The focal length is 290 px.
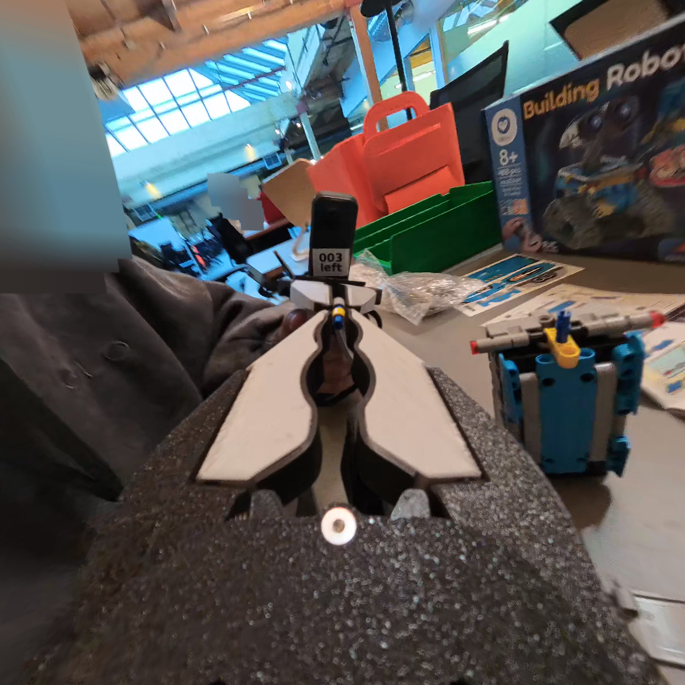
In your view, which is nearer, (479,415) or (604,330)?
(479,415)

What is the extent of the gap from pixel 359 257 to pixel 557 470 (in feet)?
1.555

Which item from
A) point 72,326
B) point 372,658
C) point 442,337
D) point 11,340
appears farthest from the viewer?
point 442,337

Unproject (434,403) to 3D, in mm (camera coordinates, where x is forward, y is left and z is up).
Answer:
(82, -26, -17)

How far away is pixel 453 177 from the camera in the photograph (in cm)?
71.7

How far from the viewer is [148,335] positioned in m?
0.315

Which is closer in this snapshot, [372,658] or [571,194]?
[372,658]

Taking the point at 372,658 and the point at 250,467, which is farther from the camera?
the point at 250,467

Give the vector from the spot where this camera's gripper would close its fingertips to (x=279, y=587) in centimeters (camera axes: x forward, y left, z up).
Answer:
(-10.8, 0.9, -5.3)

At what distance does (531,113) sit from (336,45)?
6723 mm

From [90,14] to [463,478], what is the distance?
5.522 m

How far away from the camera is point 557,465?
0.174 m

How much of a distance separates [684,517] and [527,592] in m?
0.198

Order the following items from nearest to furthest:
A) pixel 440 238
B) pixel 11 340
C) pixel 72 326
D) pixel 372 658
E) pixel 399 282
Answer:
pixel 372 658
pixel 11 340
pixel 72 326
pixel 399 282
pixel 440 238

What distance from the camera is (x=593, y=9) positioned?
4.210 feet

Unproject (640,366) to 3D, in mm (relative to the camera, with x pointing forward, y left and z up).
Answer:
(127, -131, -10)

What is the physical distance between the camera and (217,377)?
37.4 cm

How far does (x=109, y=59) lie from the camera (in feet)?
11.360

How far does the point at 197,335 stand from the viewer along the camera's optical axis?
374 millimetres

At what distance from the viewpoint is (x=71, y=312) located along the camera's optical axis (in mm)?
269

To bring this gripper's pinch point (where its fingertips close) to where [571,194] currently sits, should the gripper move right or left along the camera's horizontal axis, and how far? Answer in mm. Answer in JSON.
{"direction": "right", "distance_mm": 307}

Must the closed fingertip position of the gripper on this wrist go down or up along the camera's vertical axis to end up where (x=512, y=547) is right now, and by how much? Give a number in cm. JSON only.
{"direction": "down", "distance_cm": 5.2}

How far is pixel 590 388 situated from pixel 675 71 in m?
0.338

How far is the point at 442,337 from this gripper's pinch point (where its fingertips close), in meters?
0.252

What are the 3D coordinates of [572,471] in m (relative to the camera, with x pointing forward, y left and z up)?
(0.175, -0.140, -0.078)

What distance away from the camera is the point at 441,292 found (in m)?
0.405

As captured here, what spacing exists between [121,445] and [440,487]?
32.1 cm
